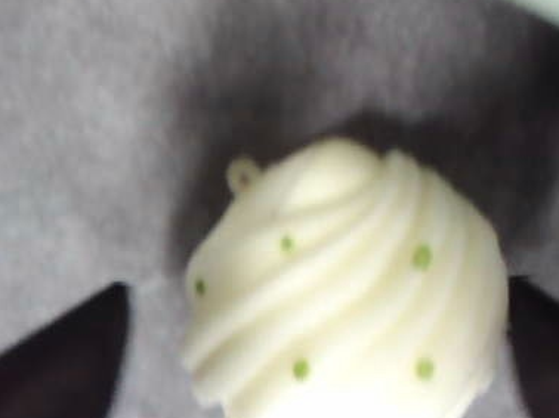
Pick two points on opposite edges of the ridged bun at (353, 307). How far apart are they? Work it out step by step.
Physical size ≈ 5.3 cm
Opposite edges: (190, 297), (507, 318)
Apparent size = sqrt((507 - 190)^2 + (318 - 297)^2) = 318 px
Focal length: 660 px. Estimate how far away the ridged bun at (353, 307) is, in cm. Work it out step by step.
Depth = focal length * physical size / apparent size = 660 * 5.3 / 318 = 11.0 cm
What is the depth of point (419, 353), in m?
0.101
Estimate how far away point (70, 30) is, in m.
0.121
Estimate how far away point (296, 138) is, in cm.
12.4
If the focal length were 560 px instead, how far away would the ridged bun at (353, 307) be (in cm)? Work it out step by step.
Depth = focal length * physical size / apparent size = 560 * 5.3 / 318 = 9.3 cm
